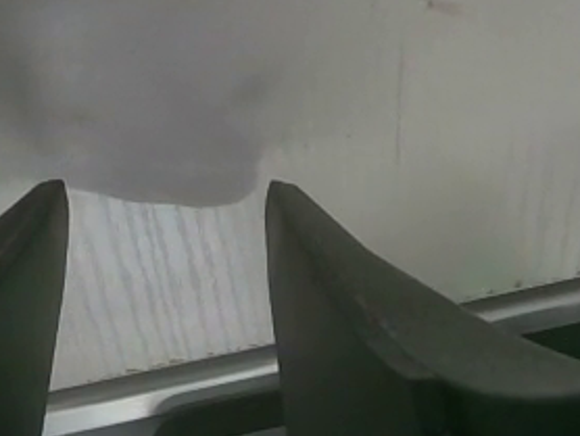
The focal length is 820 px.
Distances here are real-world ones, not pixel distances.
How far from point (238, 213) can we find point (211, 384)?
51 mm

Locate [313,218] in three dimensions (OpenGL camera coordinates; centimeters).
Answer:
(0.3, 0.0, -12.5)

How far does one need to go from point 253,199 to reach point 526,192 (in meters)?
0.064

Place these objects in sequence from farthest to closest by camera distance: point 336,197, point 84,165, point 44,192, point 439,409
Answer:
point 336,197
point 84,165
point 44,192
point 439,409

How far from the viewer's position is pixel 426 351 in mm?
80

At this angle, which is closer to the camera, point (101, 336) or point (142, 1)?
point (142, 1)

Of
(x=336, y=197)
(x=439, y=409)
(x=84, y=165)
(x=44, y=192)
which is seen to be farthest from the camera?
(x=336, y=197)

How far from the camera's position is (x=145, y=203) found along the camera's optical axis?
0.563 ft

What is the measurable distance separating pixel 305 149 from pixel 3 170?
6.3cm

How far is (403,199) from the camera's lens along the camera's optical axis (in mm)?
189

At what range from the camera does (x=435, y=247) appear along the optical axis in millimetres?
200

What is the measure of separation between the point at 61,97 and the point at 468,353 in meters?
0.100

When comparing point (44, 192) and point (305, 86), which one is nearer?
point (44, 192)

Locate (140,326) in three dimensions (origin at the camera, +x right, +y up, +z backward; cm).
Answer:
(-3.5, -2.5, -19.2)

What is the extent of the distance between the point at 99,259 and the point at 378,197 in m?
0.063

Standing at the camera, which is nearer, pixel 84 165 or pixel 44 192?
pixel 44 192

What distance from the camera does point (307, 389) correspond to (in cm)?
11.2

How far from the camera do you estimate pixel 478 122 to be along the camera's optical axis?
7.14 inches

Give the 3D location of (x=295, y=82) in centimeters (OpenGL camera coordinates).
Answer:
(0.1, 2.7, -16.4)

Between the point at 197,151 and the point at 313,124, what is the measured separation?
0.082ft

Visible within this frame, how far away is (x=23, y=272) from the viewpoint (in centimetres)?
10.6

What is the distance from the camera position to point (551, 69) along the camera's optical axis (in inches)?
7.02

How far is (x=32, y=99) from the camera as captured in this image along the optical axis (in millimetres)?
150
